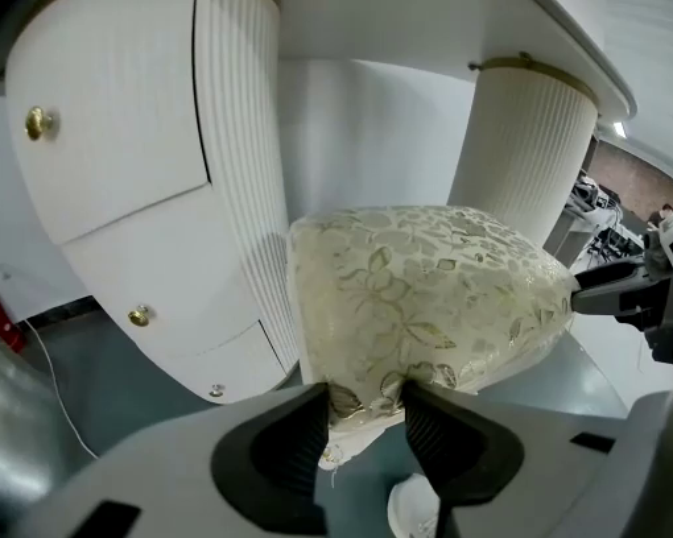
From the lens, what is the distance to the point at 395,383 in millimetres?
86

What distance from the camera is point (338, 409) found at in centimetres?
8.6

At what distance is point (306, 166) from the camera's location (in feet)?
2.219

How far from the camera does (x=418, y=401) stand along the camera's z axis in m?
0.071

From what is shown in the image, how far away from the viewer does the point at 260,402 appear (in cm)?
6.7

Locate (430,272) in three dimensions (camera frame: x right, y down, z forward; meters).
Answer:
(0.060, 0.002, 0.118)

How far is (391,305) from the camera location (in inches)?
4.25

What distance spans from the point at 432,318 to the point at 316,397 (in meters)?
0.073

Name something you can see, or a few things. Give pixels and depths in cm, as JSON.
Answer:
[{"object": "stool", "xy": [425, 297], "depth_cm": 10.8}]

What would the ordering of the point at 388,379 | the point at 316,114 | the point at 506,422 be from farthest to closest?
the point at 316,114, the point at 388,379, the point at 506,422

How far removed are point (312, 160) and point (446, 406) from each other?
0.759 meters

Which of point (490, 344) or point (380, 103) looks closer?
point (490, 344)

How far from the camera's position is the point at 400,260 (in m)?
0.126

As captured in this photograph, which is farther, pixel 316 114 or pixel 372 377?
pixel 316 114

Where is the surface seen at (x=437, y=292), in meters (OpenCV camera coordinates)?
(0.061, 0.014, 0.110)

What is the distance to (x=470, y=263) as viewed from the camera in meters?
0.121

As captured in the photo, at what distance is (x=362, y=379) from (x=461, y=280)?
0.286 feet

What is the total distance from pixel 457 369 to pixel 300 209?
2.526 ft
